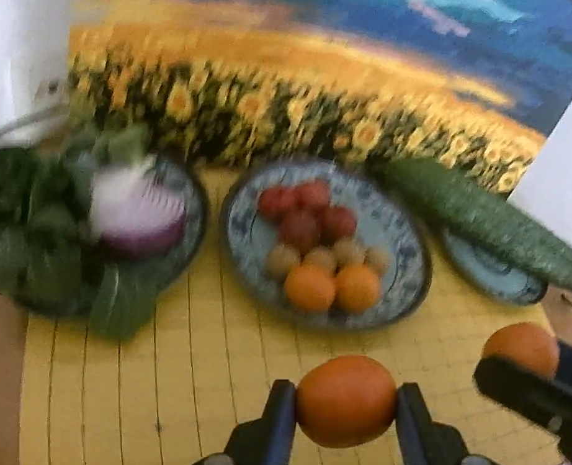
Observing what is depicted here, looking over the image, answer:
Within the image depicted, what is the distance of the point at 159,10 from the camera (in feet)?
0.81

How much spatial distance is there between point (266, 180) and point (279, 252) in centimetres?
8.9

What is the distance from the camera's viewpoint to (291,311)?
0.809 feet

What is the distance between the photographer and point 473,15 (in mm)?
267

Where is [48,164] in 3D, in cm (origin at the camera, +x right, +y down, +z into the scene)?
(-14.5, -4.6, 19.6)

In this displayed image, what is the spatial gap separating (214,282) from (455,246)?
234 mm

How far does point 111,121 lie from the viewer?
305 mm

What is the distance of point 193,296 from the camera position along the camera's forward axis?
25.6 centimetres

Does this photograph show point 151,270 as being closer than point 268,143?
Yes

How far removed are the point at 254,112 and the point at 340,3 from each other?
0.12 metres

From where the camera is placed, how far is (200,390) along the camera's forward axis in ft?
0.70

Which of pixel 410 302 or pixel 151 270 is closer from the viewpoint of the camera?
pixel 151 270

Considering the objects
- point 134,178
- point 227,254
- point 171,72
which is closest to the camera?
point 134,178

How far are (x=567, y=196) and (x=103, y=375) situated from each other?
1.759 feet

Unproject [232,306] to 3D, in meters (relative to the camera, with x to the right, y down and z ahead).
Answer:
(-0.038, 0.050, 0.257)

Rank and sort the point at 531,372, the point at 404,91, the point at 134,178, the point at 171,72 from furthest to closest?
the point at 404,91 > the point at 171,72 > the point at 134,178 > the point at 531,372

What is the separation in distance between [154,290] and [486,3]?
0.35m

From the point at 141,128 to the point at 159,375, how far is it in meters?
0.19

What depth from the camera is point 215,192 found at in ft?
1.08

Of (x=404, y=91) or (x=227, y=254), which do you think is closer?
(x=227, y=254)

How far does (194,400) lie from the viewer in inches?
8.19

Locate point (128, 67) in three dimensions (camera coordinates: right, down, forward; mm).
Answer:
(-133, -140, 276)

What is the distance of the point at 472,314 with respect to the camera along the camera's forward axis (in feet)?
0.99
